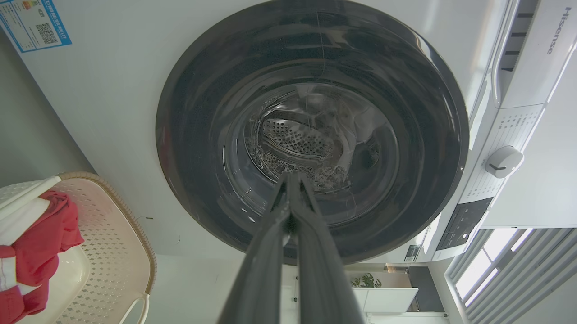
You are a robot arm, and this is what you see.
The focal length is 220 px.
Pixel (416,209) and pixel (214,179): distance? Report lengths in inches. Tell me briefly.
=> Straight line: 14.2 in.
Pixel (180,182) and pixel (52,303): distance? Report lengths in inches. Tell me briefly.
=> Straight line: 13.5 in.
Pixel (432,96) and pixel (294,58): distance? Report lengths in inches. Tell me briefly.
=> Straight line: 7.3 in.
how much behind pixel (432,96) is pixel (231,145)
Report lengths in inches. Tell me briefly.
=> by 3.9 in
